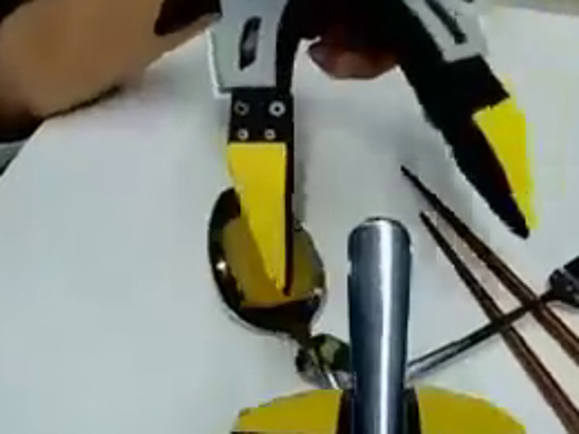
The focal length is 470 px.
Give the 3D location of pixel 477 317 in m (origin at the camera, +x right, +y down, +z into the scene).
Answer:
(0.076, 0.042, 0.180)

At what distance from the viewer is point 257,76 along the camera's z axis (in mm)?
165

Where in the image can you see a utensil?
(379, 328)

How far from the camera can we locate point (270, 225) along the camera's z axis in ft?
0.521

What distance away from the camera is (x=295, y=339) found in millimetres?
175

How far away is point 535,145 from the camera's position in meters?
0.263

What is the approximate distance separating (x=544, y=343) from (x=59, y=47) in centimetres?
33.6

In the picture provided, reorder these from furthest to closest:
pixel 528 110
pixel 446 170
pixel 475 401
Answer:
pixel 528 110 → pixel 446 170 → pixel 475 401

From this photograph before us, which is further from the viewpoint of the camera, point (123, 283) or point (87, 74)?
point (87, 74)

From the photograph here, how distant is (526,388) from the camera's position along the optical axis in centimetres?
15.2

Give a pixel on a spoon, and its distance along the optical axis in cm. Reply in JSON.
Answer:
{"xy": [252, 281], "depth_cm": 17.9}

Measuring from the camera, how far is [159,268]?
0.208 m

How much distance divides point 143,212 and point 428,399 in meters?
0.179

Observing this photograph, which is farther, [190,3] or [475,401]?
[190,3]

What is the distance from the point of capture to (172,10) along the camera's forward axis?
0.684 ft

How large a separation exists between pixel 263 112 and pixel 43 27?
230 millimetres

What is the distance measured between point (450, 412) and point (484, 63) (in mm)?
130

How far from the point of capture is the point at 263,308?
177mm

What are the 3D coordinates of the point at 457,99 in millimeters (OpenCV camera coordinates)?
(61, -43, 160)
